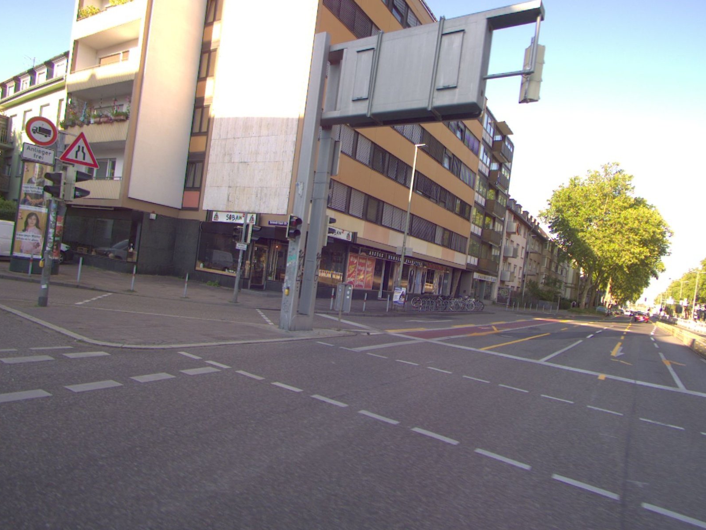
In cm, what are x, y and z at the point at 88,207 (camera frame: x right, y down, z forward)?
(-1379, -286, 2319)

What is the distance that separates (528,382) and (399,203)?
66.1 ft

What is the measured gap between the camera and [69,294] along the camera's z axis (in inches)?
545

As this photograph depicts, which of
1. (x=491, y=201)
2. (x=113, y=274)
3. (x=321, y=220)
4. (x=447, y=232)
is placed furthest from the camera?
(x=491, y=201)

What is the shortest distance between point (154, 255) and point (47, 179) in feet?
20.7

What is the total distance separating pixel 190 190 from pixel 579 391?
2054cm

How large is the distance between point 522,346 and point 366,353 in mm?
7591

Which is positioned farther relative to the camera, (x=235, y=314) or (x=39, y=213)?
(x=39, y=213)

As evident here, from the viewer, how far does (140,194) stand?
2146 centimetres

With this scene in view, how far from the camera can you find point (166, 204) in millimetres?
22646

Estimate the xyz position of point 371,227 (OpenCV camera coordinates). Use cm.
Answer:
(108, -206, 2492)

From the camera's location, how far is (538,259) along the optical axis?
69605 mm

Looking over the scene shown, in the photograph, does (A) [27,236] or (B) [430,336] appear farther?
(A) [27,236]

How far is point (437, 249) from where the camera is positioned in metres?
33.3

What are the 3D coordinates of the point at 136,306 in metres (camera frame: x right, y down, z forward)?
(-6.35, 1.16, 12.90)

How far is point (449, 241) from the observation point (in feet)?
116

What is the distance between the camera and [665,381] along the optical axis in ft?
33.6

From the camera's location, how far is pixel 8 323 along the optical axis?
779cm

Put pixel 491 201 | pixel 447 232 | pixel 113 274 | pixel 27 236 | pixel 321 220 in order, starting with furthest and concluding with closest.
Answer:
pixel 491 201, pixel 447 232, pixel 113 274, pixel 27 236, pixel 321 220

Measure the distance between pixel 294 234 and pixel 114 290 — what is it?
9451 mm

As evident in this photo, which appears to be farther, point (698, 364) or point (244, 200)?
point (244, 200)

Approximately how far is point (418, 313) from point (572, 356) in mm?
11446

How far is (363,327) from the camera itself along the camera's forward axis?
14709 mm
